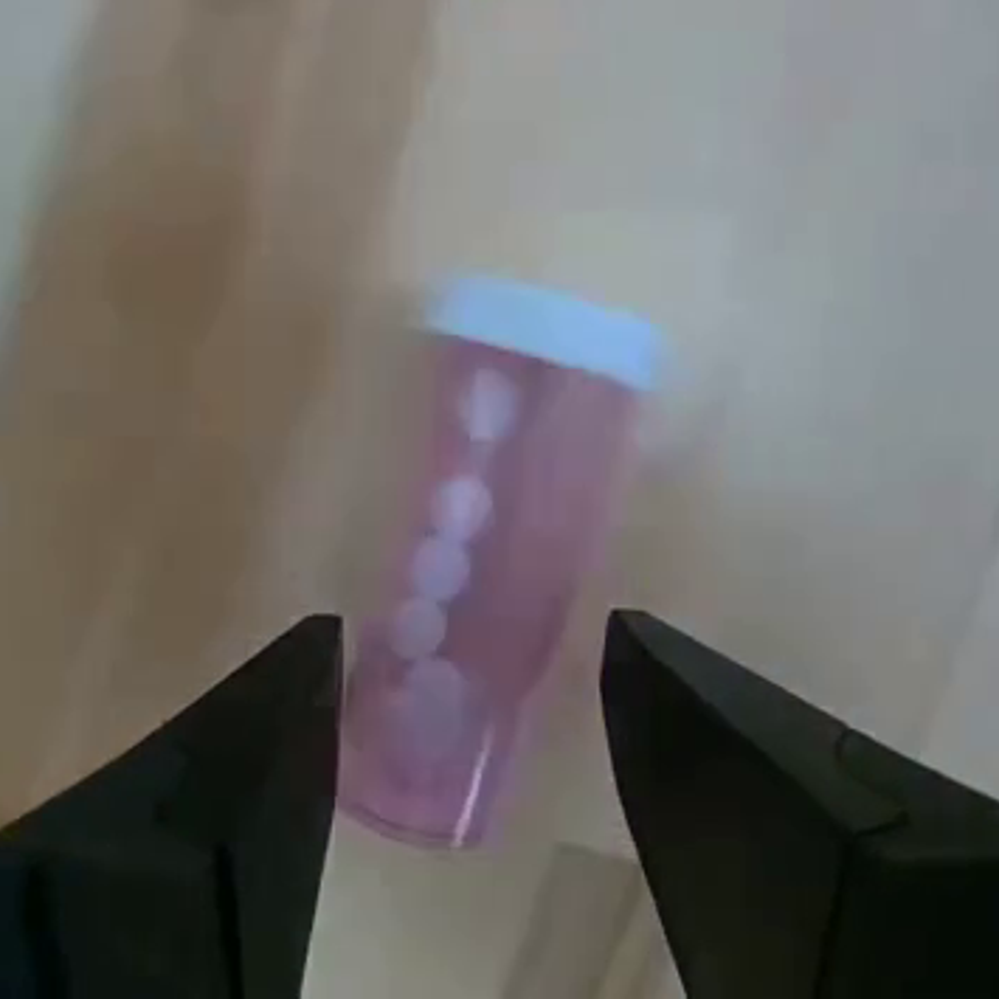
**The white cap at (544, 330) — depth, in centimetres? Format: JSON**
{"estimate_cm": 12}

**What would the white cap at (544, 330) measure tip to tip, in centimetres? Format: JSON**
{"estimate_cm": 3}

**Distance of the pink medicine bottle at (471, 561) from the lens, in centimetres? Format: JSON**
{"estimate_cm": 12}

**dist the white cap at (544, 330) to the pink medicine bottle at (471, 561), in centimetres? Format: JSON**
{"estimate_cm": 3}

